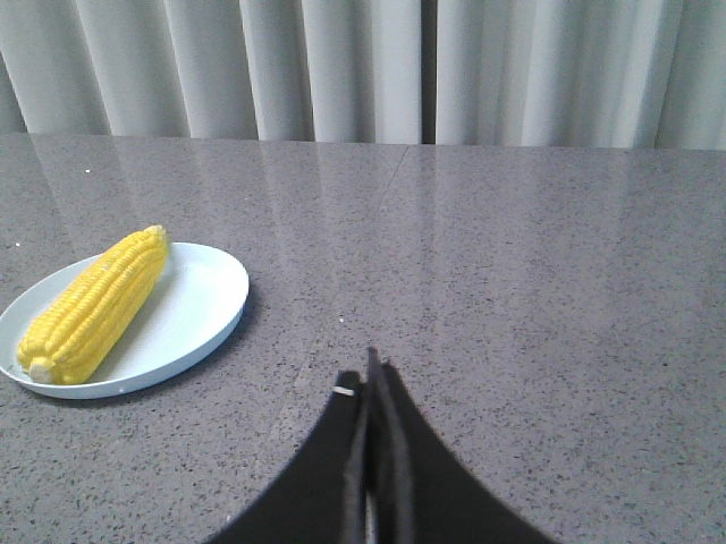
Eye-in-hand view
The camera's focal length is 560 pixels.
### Point column 419, row 398 — depth?
Options: 0.543 meters | 0.354 meters
0.354 meters

### the depth at point column 218, row 525?
Options: 0.286 meters | 1.092 meters | 0.559 meters
0.286 meters

### Need the closer of point column 714, row 303 and point column 128, row 407 to the camera.
Options: point column 714, row 303 | point column 128, row 407
point column 128, row 407

### How far is point column 661, row 280 from where the picture was taken?
Options: 0.450 meters | 0.243 meters
0.450 meters

### What is the Euclidean distance between point column 714, row 303 and point column 693, row 345?
Options: 0.165 meters | 0.100 meters | 0.061 meters
0.061 meters

### how far away is point column 693, row 345 from the camera in this shot
Options: 0.382 meters | 0.216 meters
0.382 meters

### How far is point column 484, row 315 from me, looking through this camera?
Options: 0.424 meters | 0.281 meters
0.424 meters

